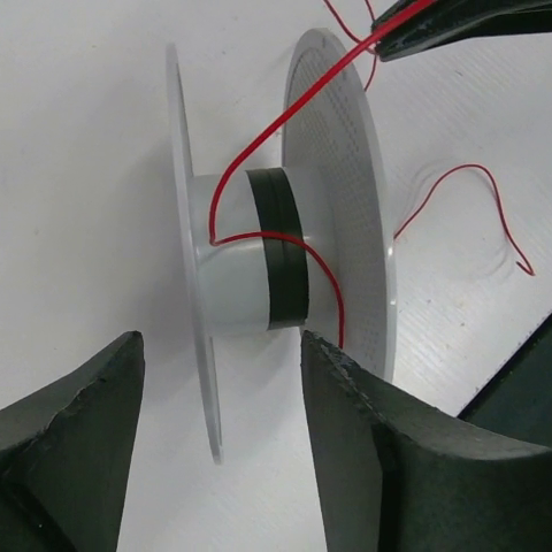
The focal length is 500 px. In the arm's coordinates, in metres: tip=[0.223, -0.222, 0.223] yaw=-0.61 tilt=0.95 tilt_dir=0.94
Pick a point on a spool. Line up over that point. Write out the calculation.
Spool: pixel (259, 290)
Where the gripper would land: (217, 338)
Error right in the picture ~ 0.019 m
Error up in the picture ~ 0.022 m
Picture right, in the arm's axes = (cos(yaw), sin(yaw)) = (cos(-0.61), sin(-0.61)) = (0.820, -0.573)
Picture up, in the arm's axes = (-sin(yaw), cos(yaw)) = (0.573, 0.820)
Move = error right * picture right + error up * picture up = 0.019 * (0.820, -0.573) + 0.022 * (0.573, 0.820) = (0.028, 0.007) m
Goal = tip + move = (0.223, -0.222) + (0.028, 0.007) = (0.251, -0.215) m
Distance to move = sqrt(0.028**2 + 0.007**2) = 0.029 m
Lined up before moving (within 0.02 m)? 0.029 >= 0.02, so no
